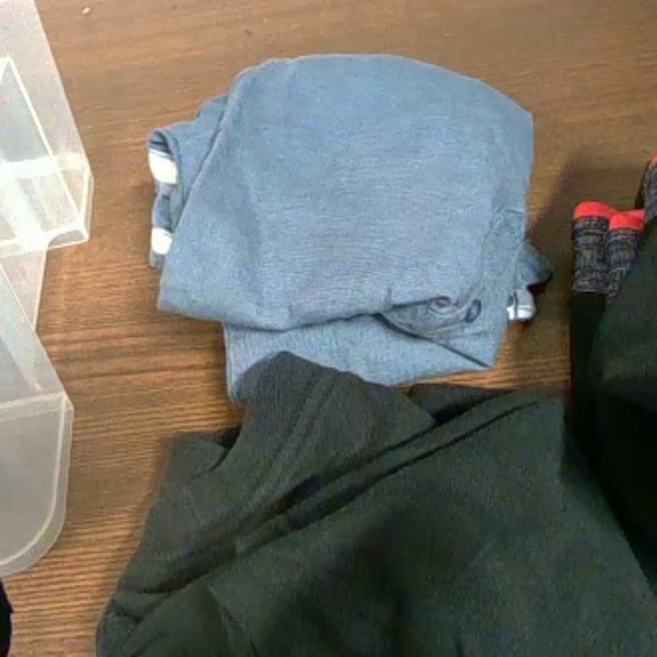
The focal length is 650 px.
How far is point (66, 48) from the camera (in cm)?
46.4
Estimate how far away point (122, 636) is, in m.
0.186
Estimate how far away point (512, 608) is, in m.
0.163
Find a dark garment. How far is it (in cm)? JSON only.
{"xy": [402, 560], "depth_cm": 16.8}
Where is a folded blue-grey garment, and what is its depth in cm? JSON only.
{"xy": [350, 210], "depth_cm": 24.8}
